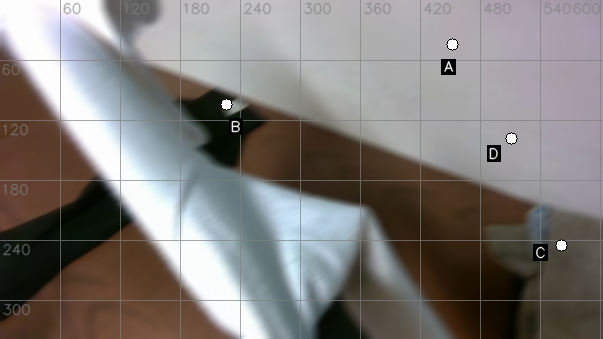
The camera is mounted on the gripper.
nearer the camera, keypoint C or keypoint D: keypoint C
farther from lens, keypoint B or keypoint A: keypoint B
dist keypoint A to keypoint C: 12.9 inches
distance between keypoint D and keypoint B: 25.0 inches
